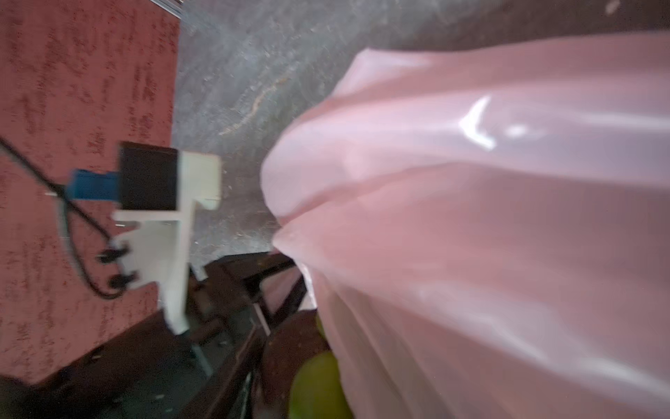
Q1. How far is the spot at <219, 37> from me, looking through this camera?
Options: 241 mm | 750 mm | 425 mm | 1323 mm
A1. 425 mm

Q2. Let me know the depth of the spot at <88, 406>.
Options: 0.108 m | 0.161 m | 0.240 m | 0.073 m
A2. 0.108 m

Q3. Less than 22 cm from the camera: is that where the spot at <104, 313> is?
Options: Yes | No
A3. No

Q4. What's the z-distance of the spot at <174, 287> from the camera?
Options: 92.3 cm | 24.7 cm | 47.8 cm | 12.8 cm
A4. 12.8 cm

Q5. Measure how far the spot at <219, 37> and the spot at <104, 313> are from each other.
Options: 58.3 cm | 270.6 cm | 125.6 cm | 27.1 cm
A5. 58.3 cm

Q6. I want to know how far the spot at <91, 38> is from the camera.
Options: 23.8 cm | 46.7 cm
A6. 46.7 cm

